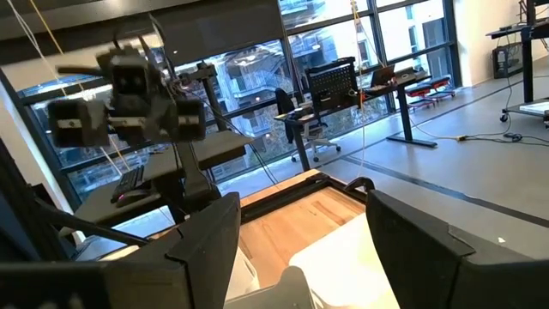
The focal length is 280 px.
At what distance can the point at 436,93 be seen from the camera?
4.71 m

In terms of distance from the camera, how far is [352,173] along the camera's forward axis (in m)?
3.12

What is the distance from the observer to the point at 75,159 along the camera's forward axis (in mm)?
3263

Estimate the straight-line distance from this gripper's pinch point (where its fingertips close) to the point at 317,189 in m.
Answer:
0.78

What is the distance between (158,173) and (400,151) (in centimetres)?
295.4

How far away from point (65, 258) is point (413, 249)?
2.745ft

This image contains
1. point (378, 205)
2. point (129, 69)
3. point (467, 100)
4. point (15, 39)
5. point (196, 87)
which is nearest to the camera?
point (378, 205)

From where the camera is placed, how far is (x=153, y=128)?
0.37 metres

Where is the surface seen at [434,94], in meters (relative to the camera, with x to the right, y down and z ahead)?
(2.601, -1.010, 4.665)

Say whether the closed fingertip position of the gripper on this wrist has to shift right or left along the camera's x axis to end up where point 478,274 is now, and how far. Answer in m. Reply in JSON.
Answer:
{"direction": "right", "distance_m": 0.028}

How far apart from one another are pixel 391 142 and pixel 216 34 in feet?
8.67

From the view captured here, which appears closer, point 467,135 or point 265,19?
point 467,135

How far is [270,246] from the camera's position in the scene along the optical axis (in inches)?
25.93

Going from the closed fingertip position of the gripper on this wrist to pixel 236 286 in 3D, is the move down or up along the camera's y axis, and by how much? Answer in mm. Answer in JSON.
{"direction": "down", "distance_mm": 224}

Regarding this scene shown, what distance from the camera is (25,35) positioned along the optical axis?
9.466 feet

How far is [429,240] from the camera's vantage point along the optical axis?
6.8cm

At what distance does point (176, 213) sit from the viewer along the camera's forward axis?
1098 mm

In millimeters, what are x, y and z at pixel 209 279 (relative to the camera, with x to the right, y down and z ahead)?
(-18, 32, 71)

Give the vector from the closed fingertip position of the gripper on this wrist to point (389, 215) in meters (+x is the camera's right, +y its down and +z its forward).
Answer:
(0.023, 0.000, -0.022)

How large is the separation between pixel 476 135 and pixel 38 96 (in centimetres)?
489.6

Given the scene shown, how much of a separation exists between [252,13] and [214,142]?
274.0 cm

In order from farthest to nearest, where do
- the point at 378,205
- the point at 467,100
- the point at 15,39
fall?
the point at 467,100 → the point at 15,39 → the point at 378,205

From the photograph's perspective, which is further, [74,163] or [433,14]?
[433,14]

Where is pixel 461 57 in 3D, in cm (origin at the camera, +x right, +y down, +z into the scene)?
(312.3, -168.6, 476.2)

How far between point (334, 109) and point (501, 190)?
4.850ft

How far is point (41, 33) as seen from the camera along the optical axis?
2.93 metres

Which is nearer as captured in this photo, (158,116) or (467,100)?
(158,116)
